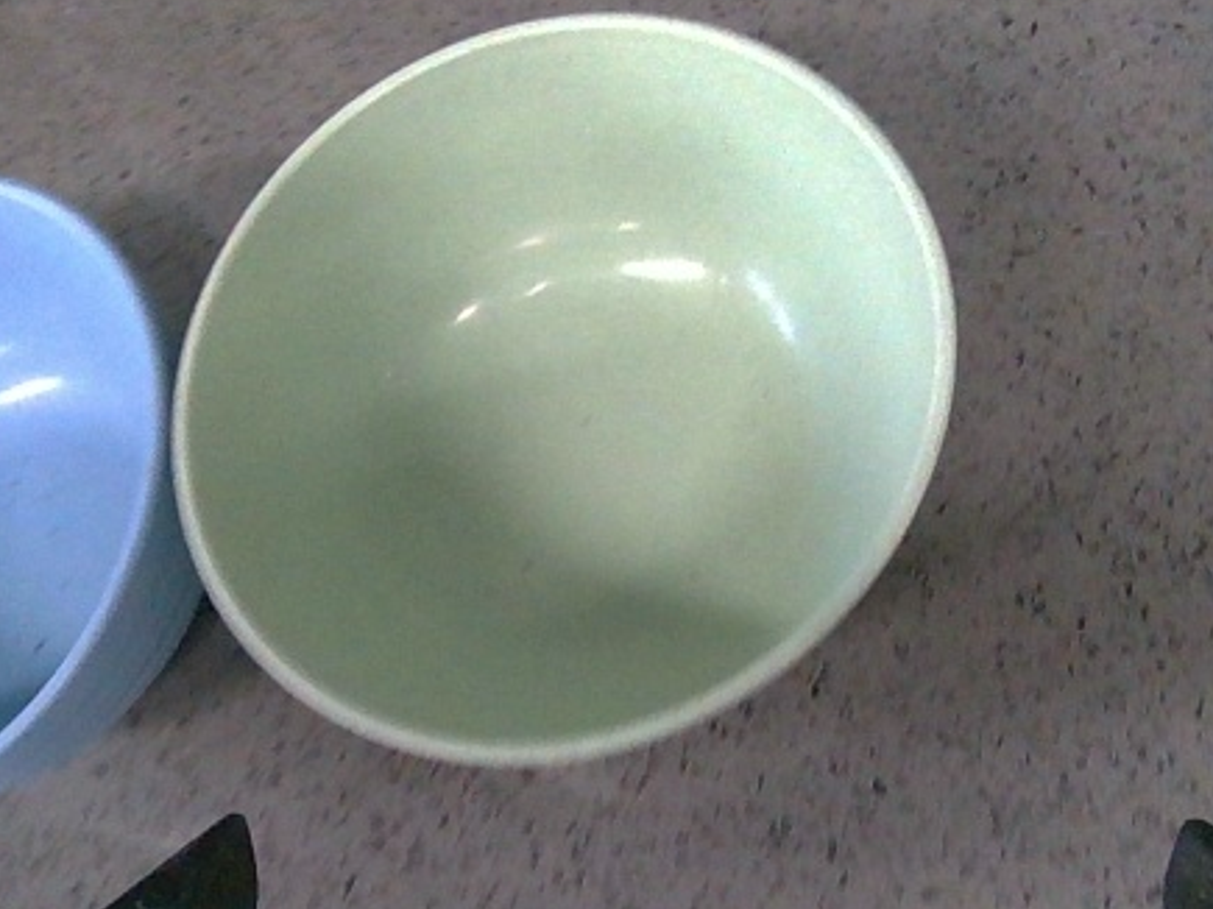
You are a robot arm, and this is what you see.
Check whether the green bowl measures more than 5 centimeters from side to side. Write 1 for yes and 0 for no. 1
